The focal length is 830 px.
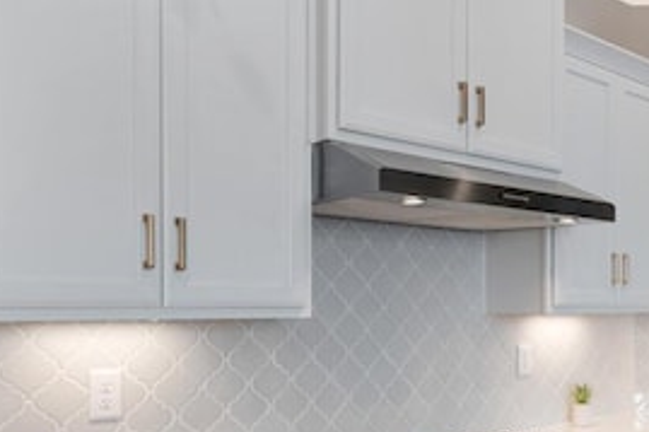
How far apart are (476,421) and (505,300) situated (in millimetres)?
446

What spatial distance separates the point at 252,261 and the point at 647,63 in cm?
193

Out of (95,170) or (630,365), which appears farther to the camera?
(630,365)

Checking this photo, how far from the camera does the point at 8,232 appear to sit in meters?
1.66

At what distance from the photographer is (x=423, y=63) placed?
228cm

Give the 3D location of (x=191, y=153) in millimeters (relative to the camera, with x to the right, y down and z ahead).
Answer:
(-272, -127, 1899)

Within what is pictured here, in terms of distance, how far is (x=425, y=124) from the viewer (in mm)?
2263

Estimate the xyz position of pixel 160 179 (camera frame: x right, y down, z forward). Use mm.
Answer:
(-329, -68, 1852)

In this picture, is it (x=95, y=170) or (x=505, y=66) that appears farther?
(x=505, y=66)

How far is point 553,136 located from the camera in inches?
102

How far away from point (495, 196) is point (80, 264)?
1020 millimetres

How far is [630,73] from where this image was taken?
3.06 meters

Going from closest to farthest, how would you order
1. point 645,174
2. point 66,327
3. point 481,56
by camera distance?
point 66,327
point 481,56
point 645,174

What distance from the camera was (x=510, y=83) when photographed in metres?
2.49

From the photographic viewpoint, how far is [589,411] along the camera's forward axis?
3109mm

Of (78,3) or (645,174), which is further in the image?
(645,174)

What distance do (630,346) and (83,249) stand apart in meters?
2.45

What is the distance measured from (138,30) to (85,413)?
2.90 feet

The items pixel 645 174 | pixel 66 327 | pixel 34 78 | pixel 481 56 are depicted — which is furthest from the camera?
pixel 645 174

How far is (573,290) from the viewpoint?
9.10ft

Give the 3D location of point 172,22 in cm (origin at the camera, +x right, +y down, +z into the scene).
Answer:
(-30, -39, 189)

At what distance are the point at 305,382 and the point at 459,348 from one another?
668mm

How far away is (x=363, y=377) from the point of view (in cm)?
255
